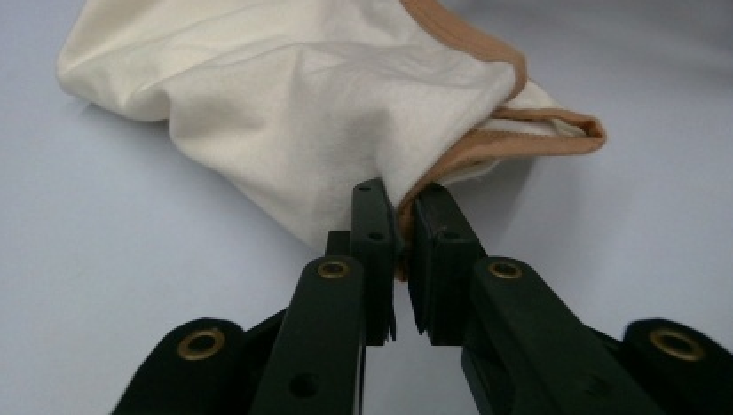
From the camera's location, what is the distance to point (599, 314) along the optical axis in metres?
0.123

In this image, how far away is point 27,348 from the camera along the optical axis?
13.7 centimetres

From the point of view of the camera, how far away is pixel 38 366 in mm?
133

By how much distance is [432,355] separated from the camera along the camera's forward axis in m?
0.121

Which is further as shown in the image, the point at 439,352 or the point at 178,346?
the point at 439,352

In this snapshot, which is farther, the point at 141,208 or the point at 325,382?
the point at 141,208

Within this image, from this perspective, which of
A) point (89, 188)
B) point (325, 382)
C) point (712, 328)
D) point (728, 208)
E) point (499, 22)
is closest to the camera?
point (325, 382)

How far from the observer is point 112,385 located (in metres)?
0.127

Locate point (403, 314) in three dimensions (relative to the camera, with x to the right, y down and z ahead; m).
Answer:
(0.012, 0.035, 0.124)

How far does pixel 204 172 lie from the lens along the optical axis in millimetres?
170

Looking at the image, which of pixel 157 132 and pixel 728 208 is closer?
pixel 728 208

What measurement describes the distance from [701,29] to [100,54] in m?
0.298

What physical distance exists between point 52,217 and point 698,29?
12.49 inches

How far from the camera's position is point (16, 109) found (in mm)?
209

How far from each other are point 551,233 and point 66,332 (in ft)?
0.587

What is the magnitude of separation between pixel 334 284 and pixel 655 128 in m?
0.163

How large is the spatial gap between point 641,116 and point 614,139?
20 mm

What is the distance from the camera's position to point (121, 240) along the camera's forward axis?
156 mm

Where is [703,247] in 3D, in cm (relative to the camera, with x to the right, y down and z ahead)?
(11.6, 1.4, 13.1)

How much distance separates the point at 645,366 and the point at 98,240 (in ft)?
0.600

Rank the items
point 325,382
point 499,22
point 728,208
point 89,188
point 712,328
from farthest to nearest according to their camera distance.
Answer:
point 499,22, point 89,188, point 728,208, point 712,328, point 325,382

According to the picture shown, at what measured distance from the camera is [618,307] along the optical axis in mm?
123

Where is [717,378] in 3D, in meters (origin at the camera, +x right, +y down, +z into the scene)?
(0.049, 0.024, 0.053)
